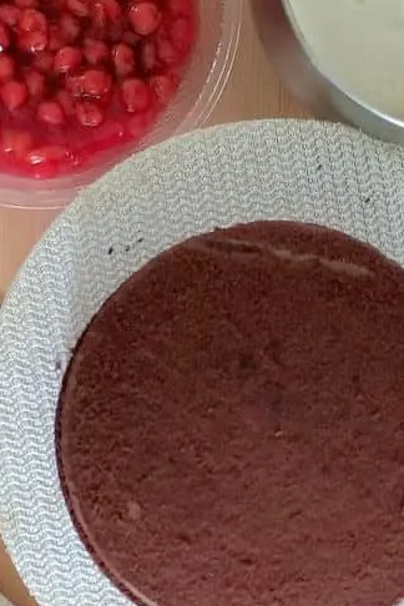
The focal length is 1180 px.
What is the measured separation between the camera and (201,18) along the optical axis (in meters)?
0.89

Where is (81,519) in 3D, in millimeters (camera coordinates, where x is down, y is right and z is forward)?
(145, -81, 793)

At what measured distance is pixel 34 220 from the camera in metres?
0.89

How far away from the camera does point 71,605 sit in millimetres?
824

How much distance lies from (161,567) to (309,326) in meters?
0.19

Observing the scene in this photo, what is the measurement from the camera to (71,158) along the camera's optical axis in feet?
2.80

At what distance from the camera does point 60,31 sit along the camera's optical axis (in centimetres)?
83

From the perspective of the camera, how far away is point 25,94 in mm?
831

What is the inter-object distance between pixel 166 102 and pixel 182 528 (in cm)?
31

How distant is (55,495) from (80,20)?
1.09 feet

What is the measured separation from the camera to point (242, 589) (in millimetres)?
785

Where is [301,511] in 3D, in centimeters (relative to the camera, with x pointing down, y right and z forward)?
(14, 7, 79)

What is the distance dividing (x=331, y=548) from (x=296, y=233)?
213 millimetres

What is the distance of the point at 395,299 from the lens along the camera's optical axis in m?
0.80

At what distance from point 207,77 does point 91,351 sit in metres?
0.23

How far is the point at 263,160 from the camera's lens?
2.73 ft

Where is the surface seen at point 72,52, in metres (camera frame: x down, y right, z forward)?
(-0.17, -0.09, 0.82)

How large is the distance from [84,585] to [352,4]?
1.43 feet
